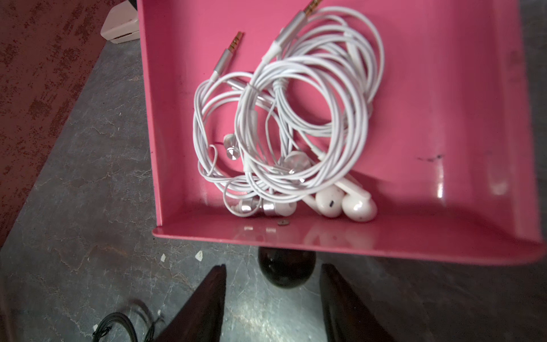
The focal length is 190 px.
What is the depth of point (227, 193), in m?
0.13
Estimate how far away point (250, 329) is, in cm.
13.9
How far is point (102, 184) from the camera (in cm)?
28.9
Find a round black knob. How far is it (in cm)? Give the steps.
Pixel: (287, 266)
Edges: (260, 266), (312, 270)
Size in the image = √((312 − 260)² + (270 − 266)²) = 52 px
Real size ≈ 2.8 cm
Depth = focal length × real size ÷ size in the image = 190 × 2.8 ÷ 52 = 10.2 cm
